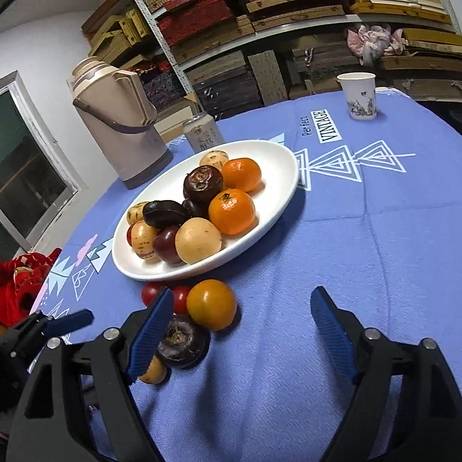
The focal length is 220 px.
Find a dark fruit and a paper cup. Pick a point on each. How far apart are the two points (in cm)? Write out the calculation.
Dark fruit: pixel (204, 183), depth: about 20.9 cm
Paper cup: pixel (358, 85), depth: about 26.4 cm
Gap in the image plane: about 30.5 cm
Depth gap = 26.4 - 20.9 = 5.5 cm
Distance = sqrt(gap in the image plane^2 + depth gap^2) = sqrt(30.5^2 + 5.5^2) = 31.0 cm
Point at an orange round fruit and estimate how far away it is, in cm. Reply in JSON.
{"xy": [231, 209], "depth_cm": 19.6}
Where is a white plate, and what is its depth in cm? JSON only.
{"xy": [275, 159], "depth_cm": 27.0}
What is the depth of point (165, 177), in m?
0.349
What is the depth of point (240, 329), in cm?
15.5
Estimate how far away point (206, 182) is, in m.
0.210
